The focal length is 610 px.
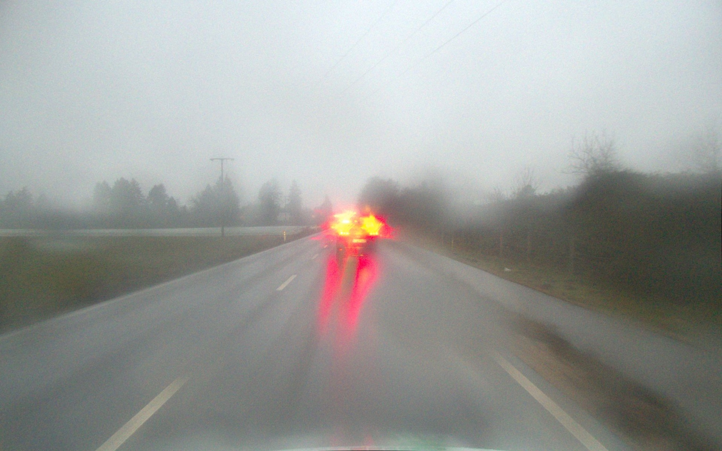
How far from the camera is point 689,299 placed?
14217mm

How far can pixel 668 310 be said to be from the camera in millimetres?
13217

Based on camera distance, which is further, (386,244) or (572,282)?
(386,244)

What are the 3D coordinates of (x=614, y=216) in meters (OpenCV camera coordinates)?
(8.45, -0.17, 20.71)

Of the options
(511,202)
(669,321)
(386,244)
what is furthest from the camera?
(511,202)

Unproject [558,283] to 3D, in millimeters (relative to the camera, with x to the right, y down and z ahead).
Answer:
(5590, 1726, 17724)

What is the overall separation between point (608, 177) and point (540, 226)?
19.1 meters

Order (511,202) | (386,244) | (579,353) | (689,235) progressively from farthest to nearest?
(511,202) → (386,244) → (689,235) → (579,353)

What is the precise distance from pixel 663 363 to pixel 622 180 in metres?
35.8

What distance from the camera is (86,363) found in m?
6.95

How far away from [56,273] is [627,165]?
3712 centimetres

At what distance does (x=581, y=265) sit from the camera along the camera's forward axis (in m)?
18.9

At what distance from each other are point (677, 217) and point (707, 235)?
10.3 ft

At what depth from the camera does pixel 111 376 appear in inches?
249

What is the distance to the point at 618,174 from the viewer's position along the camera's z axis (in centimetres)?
4187

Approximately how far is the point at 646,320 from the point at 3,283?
2860 centimetres

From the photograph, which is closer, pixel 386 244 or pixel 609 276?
pixel 609 276

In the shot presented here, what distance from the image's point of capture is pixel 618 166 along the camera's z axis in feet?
138

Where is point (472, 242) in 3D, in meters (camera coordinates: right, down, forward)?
(6.96, 1.29, 39.94)

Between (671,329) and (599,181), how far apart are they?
34010mm

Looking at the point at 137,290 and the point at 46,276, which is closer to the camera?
the point at 137,290

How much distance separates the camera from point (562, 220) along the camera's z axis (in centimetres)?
2579

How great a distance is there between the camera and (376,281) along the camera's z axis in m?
22.2
